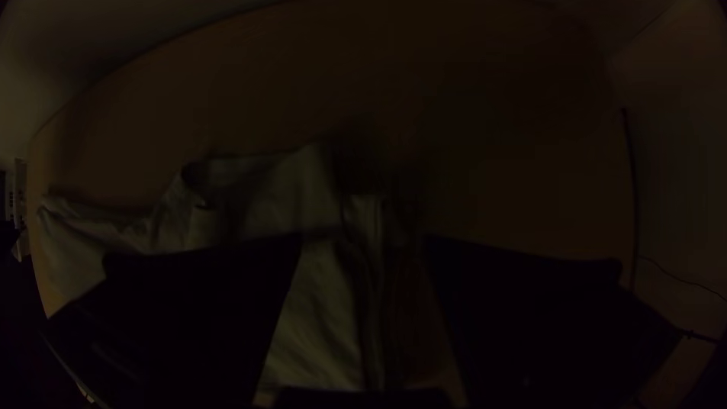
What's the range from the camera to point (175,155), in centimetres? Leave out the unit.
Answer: 18.7
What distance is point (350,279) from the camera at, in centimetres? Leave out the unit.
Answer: 15.5
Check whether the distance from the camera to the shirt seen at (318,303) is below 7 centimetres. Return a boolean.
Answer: false
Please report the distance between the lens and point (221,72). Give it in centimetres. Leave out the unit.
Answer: 18.4
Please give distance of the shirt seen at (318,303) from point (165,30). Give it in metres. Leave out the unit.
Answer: 0.338
